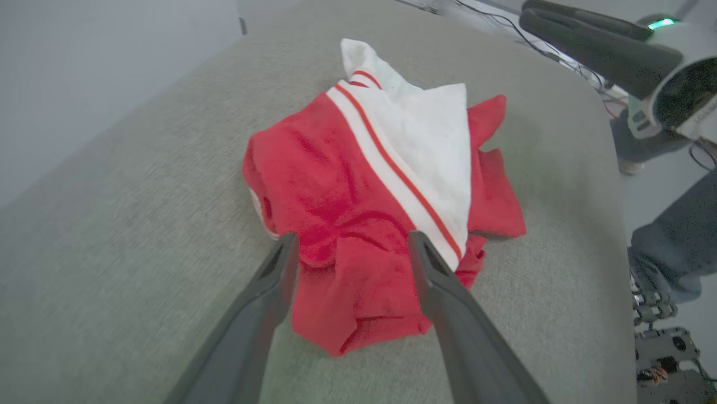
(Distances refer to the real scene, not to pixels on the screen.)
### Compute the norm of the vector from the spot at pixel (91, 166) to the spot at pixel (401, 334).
roughly 10.7 inches

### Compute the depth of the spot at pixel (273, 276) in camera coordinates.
roughly 3.1 inches

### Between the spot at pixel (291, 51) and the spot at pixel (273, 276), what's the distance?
roughly 13.0 inches

